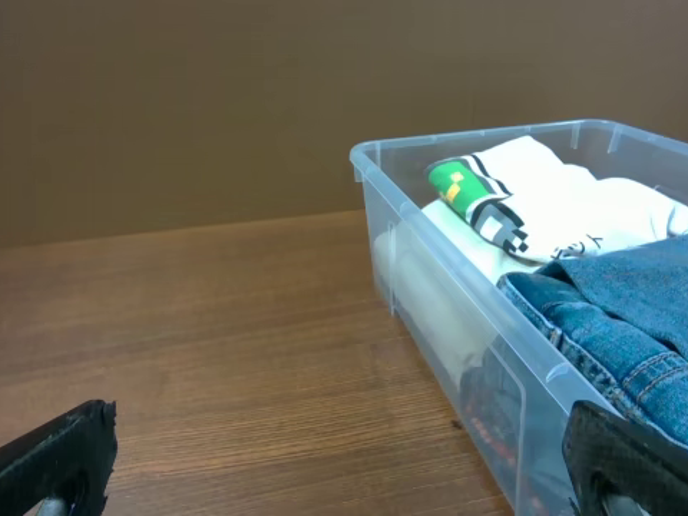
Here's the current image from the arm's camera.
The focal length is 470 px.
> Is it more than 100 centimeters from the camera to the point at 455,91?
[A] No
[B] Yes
A
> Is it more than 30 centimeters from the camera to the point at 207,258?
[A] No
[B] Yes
B
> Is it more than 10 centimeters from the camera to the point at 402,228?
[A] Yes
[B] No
A
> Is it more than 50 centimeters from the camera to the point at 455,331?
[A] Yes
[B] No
B
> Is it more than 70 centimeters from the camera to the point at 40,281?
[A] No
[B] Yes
A
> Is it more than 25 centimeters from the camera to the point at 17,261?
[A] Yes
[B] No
A
